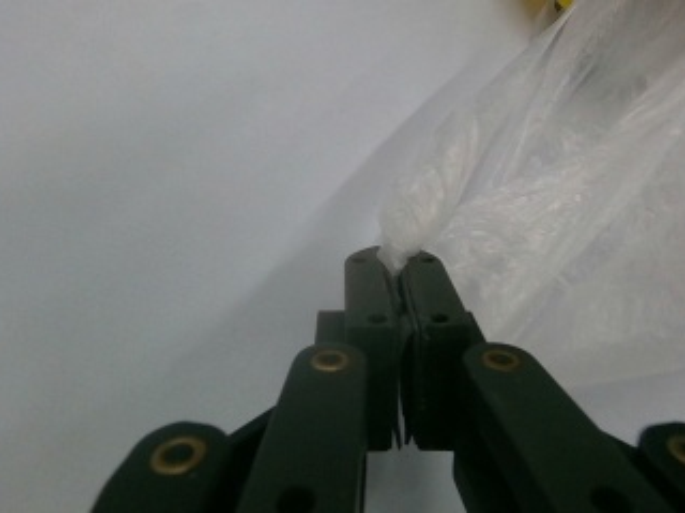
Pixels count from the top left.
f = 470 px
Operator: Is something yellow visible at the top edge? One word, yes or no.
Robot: Yes
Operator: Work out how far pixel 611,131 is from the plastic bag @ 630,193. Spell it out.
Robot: Three centimetres.
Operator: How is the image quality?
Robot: The image is dim and slightly blurry.
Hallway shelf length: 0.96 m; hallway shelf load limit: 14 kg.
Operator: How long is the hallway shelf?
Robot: 0.96 m
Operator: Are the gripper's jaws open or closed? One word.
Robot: Closed
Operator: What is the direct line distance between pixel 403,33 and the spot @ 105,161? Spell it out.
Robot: Eleven centimetres.
